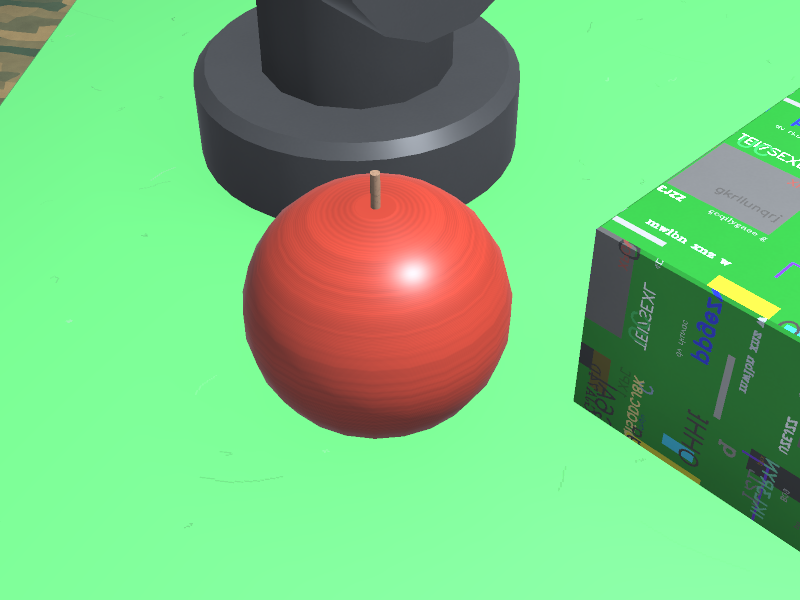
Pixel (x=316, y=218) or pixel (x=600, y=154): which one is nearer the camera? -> pixel (x=316, y=218)
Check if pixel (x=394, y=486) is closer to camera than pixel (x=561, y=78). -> yes
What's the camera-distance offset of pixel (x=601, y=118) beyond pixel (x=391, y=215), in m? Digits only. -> 0.150
